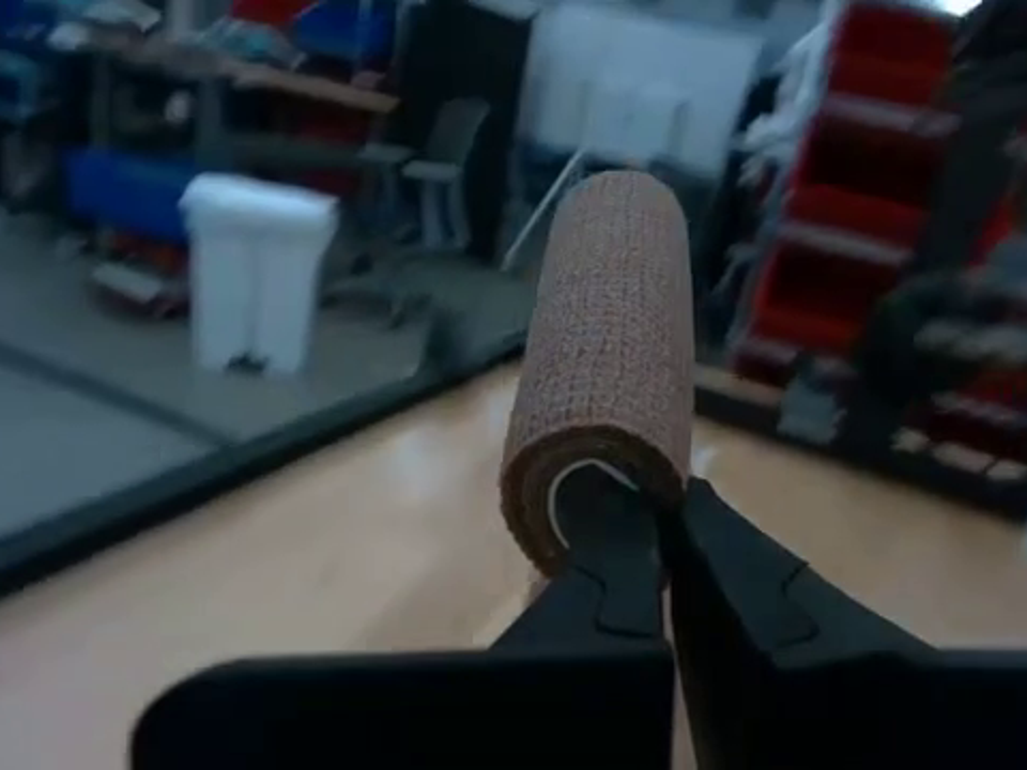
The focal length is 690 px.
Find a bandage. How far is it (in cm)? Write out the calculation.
Position in the image: (606, 341)
Edges: (523, 369), (691, 380)
Size in pixels = √((691 - 523)² + (380 - 369)²) = 168 px
Physical size ≈ 2.9 cm
Distance = focal length · physical size / size in pixels = 690 · 2.9 / 168 = 11.9 cm
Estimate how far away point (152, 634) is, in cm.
28.0
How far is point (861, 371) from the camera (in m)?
0.651
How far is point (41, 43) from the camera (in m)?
3.092
